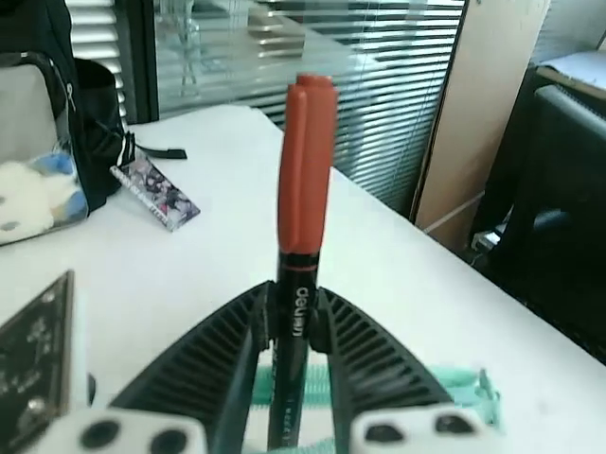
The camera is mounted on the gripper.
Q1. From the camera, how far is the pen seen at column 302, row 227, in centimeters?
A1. 12.1

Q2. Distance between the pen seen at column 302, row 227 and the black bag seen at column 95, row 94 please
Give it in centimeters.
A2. 38.6

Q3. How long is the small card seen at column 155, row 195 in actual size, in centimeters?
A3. 9.0

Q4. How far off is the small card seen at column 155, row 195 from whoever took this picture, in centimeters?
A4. 47.2

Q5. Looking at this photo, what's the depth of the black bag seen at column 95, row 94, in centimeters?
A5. 41.8

